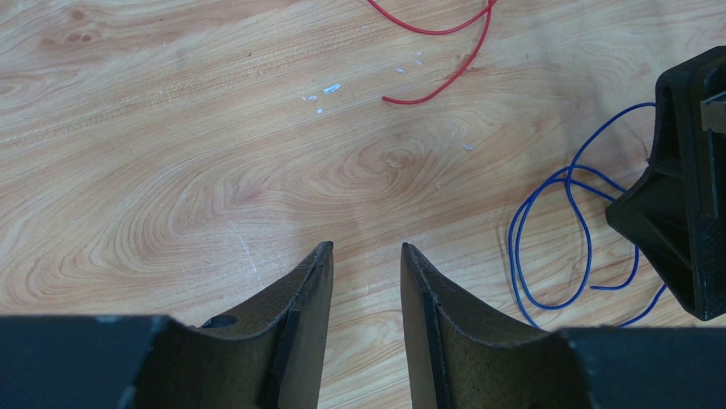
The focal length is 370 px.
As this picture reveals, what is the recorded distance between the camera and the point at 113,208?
17.9cm

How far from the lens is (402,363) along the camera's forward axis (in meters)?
0.199

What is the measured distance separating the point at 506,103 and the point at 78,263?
0.774 feet

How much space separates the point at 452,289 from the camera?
96 millimetres

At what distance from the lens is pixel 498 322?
0.240 ft

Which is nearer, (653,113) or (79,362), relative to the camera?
(79,362)

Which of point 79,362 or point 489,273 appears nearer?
point 79,362

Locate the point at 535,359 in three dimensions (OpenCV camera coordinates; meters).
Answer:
(0.017, 0.015, 0.036)

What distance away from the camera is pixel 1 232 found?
0.172 metres

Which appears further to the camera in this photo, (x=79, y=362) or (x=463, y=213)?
(x=463, y=213)

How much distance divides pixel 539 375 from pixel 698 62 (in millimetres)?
126

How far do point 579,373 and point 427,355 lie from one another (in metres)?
0.050

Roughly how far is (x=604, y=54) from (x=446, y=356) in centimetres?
22.8

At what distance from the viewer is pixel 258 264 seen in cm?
18.8

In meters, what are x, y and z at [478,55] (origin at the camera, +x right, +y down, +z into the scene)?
(0.061, -0.084, 0.203)

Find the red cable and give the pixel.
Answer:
(431,32)

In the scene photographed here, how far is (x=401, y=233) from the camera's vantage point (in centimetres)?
19.8

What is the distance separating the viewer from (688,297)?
15.3cm
